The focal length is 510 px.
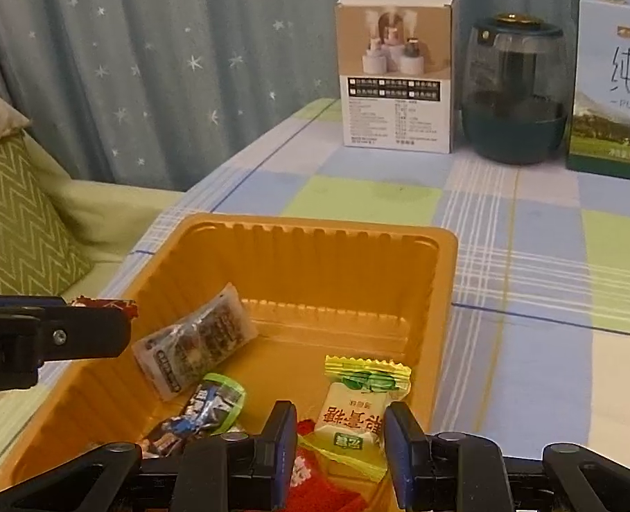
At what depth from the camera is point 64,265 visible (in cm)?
104.3

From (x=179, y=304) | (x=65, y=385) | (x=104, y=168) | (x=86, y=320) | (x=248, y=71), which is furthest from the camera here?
(x=104, y=168)

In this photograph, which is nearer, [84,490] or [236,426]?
[84,490]

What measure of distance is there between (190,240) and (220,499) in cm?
34.8

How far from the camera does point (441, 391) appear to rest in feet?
1.071

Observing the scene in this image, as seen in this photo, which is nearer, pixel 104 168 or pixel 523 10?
pixel 523 10

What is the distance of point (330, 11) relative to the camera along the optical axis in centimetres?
78.5

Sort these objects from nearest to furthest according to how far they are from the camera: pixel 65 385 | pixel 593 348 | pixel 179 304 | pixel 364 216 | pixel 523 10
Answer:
pixel 65 385 < pixel 593 348 < pixel 179 304 < pixel 364 216 < pixel 523 10

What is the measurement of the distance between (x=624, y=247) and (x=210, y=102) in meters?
0.792

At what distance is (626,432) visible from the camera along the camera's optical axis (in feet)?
0.894

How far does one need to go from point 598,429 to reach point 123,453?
0.973 feet

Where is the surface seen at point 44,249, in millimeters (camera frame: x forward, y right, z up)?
(1007, -580, 21)

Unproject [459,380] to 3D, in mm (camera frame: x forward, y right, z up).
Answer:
(332, 96, -82)

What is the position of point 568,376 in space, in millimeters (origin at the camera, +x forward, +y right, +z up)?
(318, 173, -81)

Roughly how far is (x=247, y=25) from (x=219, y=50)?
0.253 feet

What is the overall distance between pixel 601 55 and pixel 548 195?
170mm

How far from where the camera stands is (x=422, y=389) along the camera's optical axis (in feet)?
0.819

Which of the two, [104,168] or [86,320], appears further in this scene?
[104,168]

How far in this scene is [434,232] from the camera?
36.0cm

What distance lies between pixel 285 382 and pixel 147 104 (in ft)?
3.035

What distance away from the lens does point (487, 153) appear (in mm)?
579

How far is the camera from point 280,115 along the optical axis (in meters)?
0.954

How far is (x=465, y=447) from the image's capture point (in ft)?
0.294
